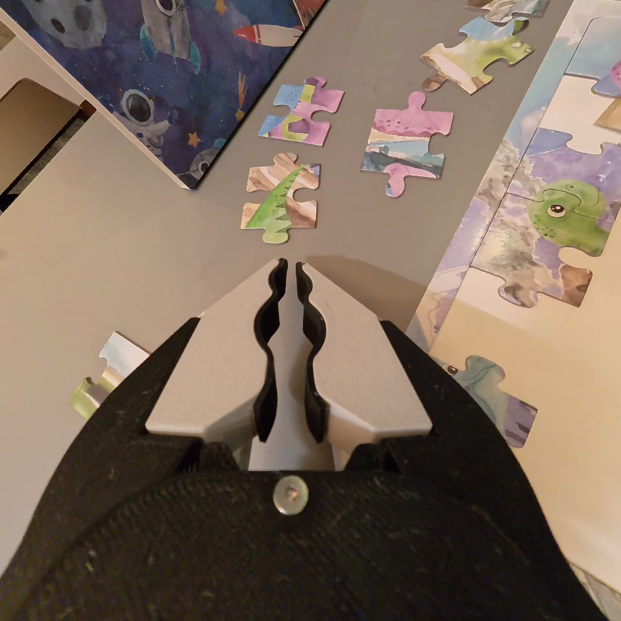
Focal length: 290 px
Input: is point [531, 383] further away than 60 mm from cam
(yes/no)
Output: Yes
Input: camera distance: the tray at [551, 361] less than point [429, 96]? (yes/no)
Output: Yes
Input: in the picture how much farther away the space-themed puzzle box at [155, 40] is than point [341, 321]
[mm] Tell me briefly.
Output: By about 43 mm.
